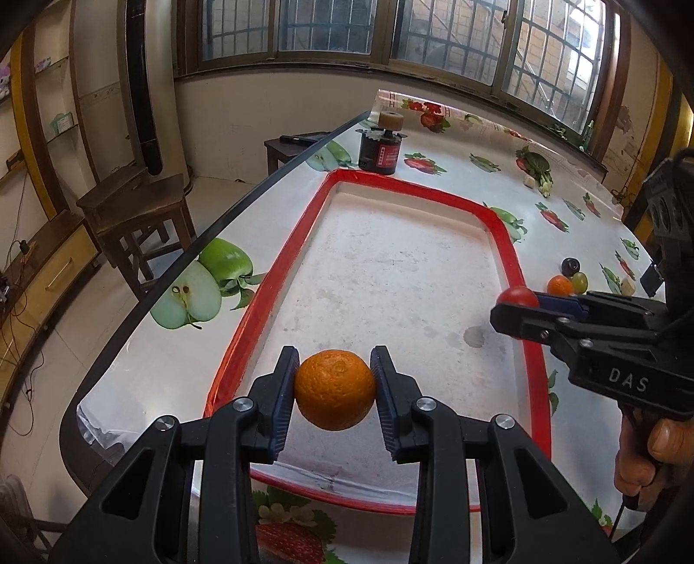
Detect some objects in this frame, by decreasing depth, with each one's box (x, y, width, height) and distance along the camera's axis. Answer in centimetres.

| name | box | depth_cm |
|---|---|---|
| dark wooden stool | [264, 132, 65, 43] | 105.6 |
| dark wooden stool | [94, 174, 102, 125] | 76.4 |
| white tray with red border | [205, 169, 345, 345] | 22.9 |

